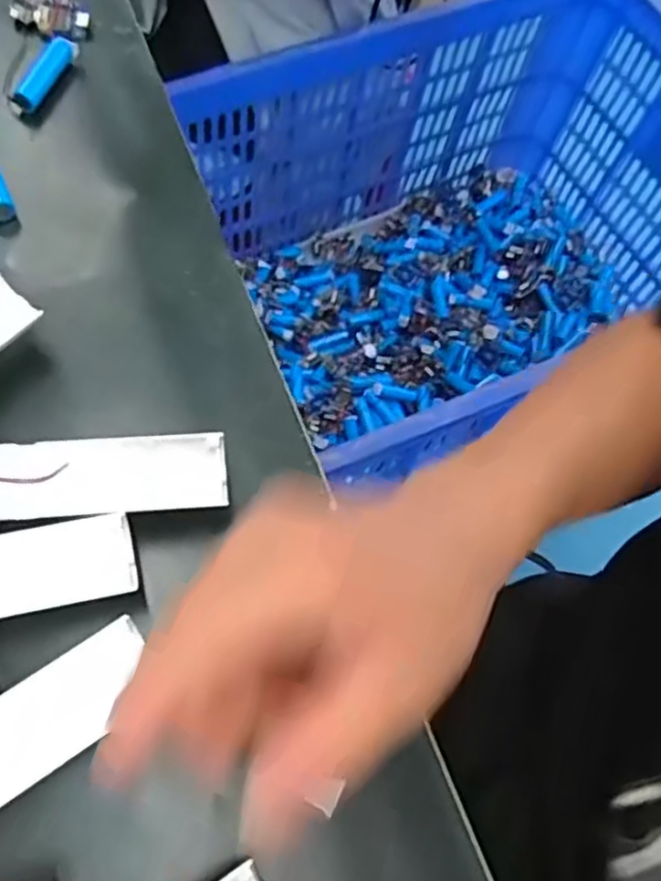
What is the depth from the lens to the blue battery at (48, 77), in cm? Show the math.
Opposite edges: (71, 40), (17, 111)
Real size across the view: about 5.2 cm
Size in pixels = sqrt((71 - 17)^2 + (111 - 40)^2) = 89 px
Focal length: about 690 px
Depth = focal length * real size / size in pixels = 690 * 5.2 / 89 = 40.3 cm
